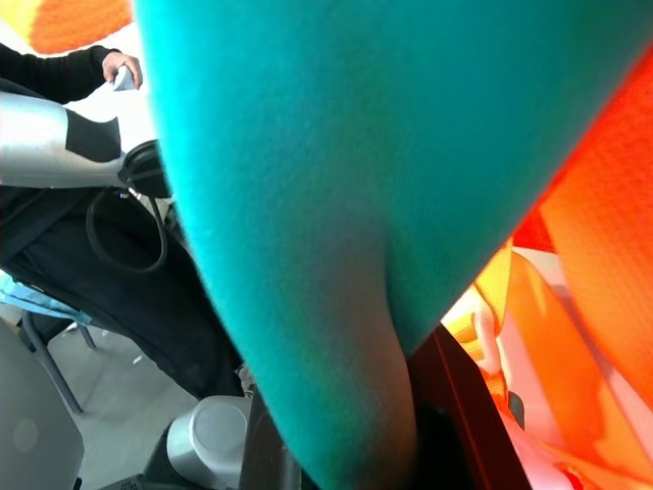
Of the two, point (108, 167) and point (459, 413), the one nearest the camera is point (459, 413).
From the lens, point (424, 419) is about 61 millimeters away.
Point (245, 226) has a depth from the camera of 53 millimeters.
